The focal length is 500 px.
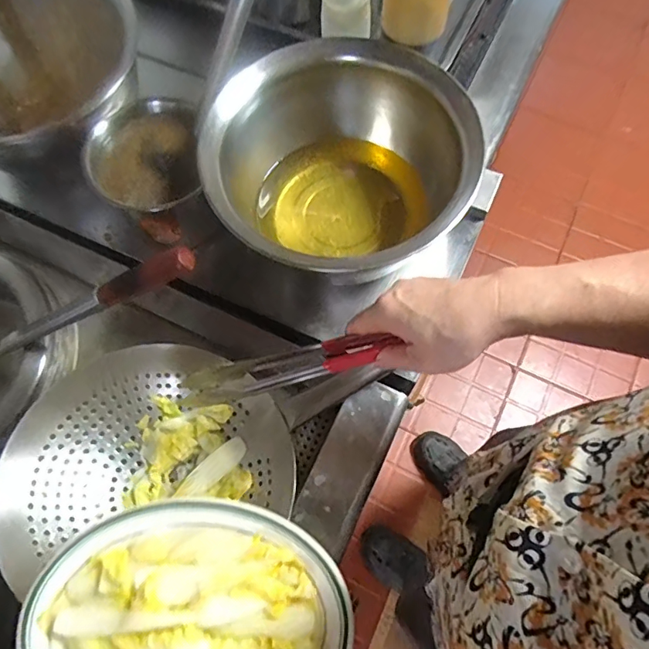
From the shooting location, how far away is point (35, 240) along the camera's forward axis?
0.693m

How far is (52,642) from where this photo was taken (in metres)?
0.385

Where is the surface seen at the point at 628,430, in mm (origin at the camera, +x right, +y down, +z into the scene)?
(169, 59, 279)

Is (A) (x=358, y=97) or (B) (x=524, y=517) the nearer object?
(B) (x=524, y=517)

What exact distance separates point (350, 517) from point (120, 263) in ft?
1.425

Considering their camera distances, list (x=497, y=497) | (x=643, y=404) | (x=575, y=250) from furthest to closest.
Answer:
1. (x=575, y=250)
2. (x=497, y=497)
3. (x=643, y=404)

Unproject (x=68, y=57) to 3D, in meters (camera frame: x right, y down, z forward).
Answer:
(-0.310, -0.323, 0.604)

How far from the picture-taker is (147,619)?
380 mm

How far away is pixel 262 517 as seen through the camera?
40.9 cm

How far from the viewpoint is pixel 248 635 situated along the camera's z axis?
377mm

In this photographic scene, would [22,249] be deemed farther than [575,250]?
No

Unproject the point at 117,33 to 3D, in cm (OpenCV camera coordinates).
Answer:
(-25.4, -35.6, 61.1)

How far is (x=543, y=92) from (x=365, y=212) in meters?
1.267

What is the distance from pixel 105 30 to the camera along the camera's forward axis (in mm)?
612

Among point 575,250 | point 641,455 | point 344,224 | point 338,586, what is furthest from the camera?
point 575,250

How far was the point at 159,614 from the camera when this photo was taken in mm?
380

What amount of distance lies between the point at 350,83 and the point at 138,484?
523 millimetres

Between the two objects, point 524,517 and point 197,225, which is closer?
point 524,517

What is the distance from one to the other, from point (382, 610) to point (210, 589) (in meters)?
0.925

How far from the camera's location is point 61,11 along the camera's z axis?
0.618 metres

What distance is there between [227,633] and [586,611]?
0.265m

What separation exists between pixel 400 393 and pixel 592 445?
30.8 centimetres

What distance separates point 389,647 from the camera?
1.155 meters
